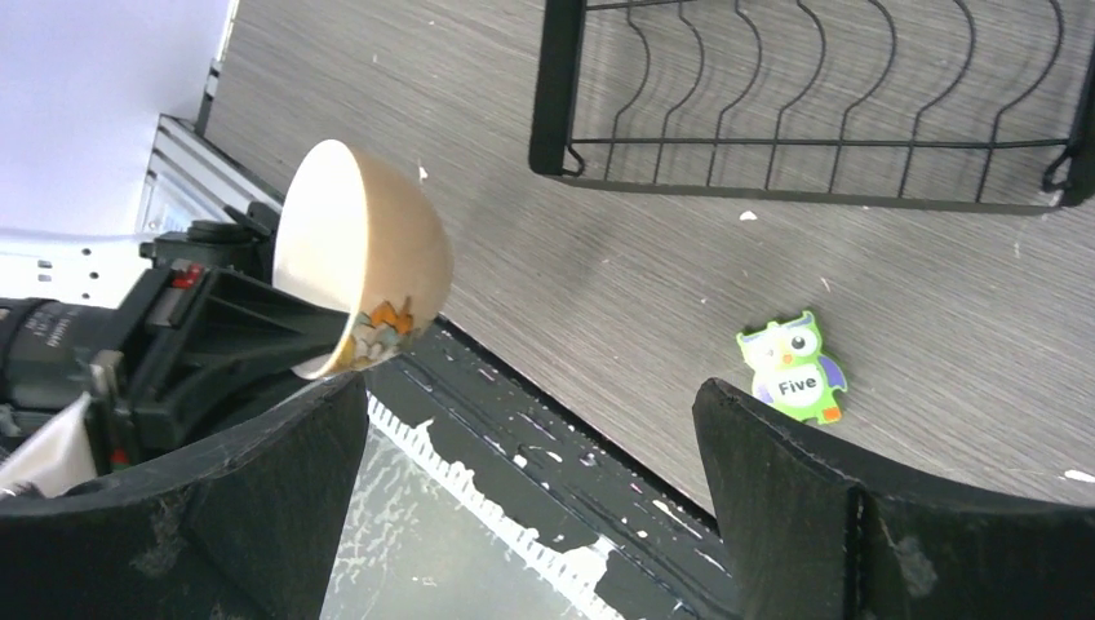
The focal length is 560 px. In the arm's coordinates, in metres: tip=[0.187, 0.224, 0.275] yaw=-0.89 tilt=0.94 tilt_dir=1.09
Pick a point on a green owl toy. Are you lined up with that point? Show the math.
Green owl toy: pixel (796, 373)
Where the gripper would land, going straight down: (722, 328)
Gap right in the image ≈ 0.048 m
Gap up in the image ≈ -0.026 m
Image right, in the arm's axes = (cos(yaw), sin(yaw)) = (cos(-0.89), sin(-0.89)) = (0.629, -0.777)
Image up, in the arm's axes = (-sin(yaw), cos(yaw)) = (0.777, 0.629)
Move = gap right × image right + gap up × image up = 0.048 × (0.629, -0.777) + (-0.026) × (0.777, 0.629) = (0.010, -0.054) m
New position = tip + move = (0.187, 0.224) + (0.010, -0.054) = (0.197, 0.170) m
Distance to move = √(0.010² + (-0.054)²) = 0.055 m
Lined up (within 0.02 m)? 0.055 ≥ 0.02, so no
